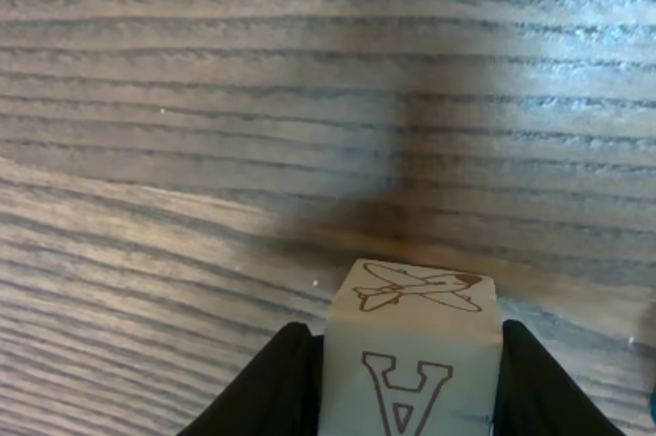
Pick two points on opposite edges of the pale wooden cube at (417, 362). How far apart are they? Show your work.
True size ≈ 2.8 cm
Endpoints: (323, 354), (497, 370)
Size in pixels = √((497 − 323)² + (370 − 354)²) = 175 px
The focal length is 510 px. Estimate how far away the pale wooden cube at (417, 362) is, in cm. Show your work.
Depth = focal length × true size / size in pixels = 510 × 2.8 / 175 = 8.2 cm
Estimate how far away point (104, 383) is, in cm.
13.0
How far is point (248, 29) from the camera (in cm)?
11.3
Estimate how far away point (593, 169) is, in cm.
10.7
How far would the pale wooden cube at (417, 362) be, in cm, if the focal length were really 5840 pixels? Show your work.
Depth = focal length × true size / size in pixels = 5840 × 2.8 / 175 = 93.4 cm
